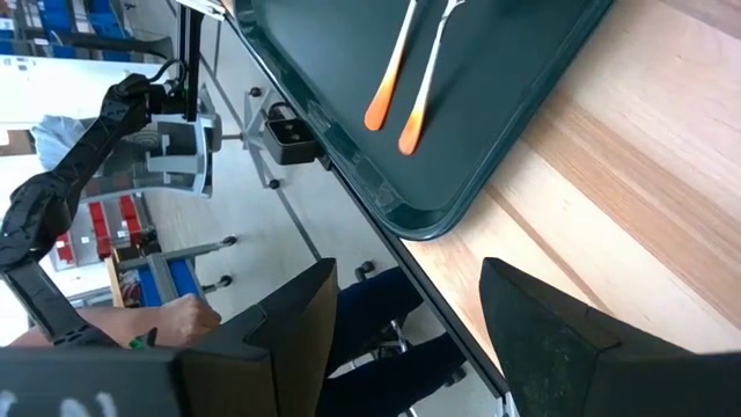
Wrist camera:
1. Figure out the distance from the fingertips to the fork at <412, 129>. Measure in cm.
22.2
